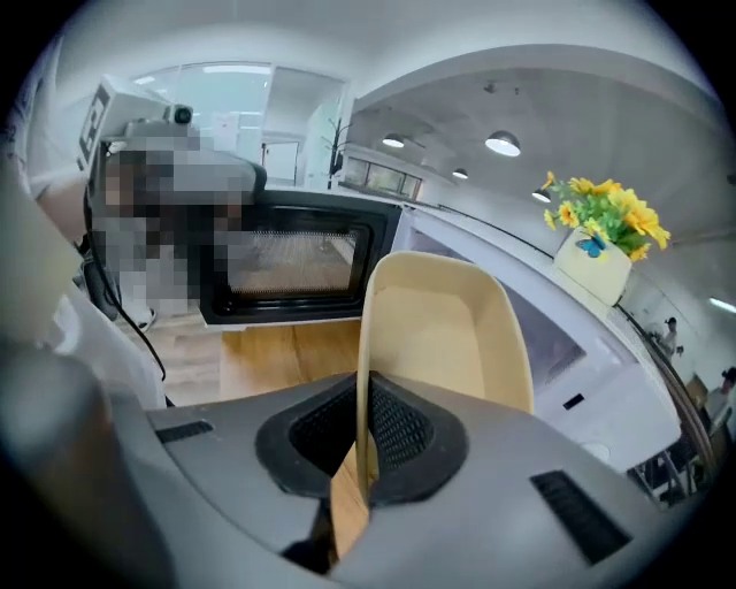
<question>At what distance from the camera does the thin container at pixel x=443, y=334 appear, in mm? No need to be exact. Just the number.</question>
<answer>158</answer>
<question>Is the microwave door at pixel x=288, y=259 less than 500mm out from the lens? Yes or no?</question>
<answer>Yes</answer>
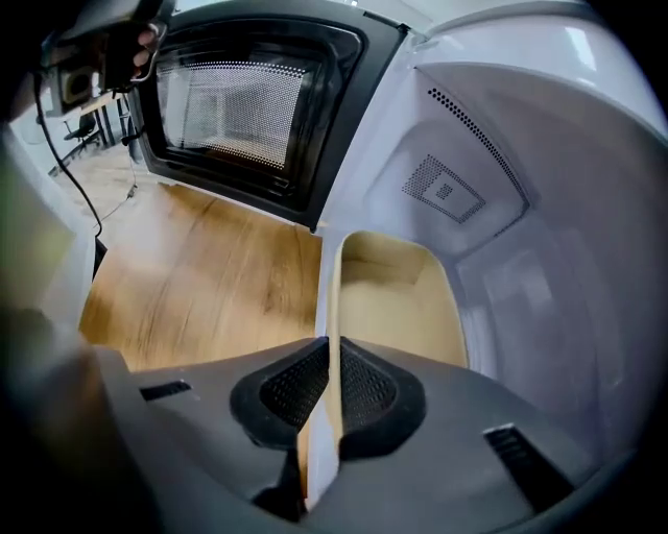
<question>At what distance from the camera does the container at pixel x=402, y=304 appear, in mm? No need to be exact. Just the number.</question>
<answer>155</answer>
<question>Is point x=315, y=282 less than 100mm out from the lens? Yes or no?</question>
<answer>No</answer>
